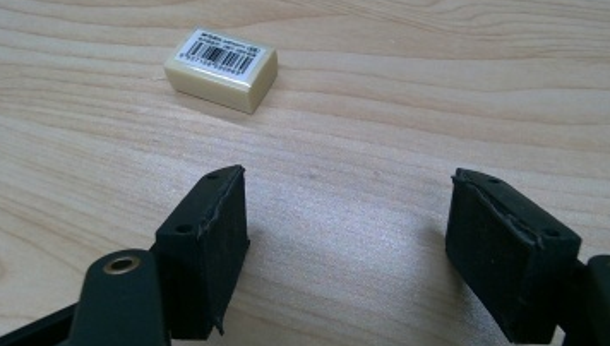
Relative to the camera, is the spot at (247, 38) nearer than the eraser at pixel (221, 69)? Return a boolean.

false

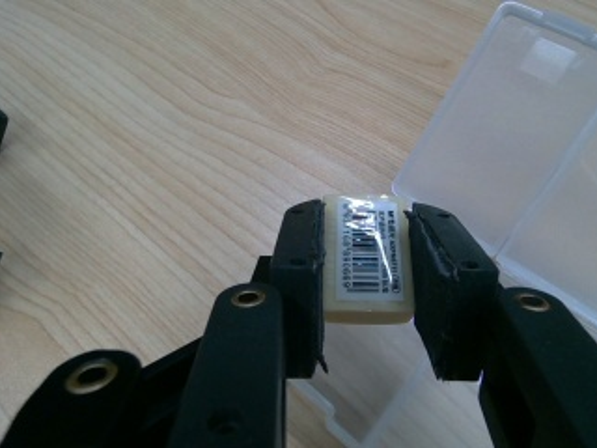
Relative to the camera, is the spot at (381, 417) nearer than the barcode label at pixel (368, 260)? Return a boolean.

false

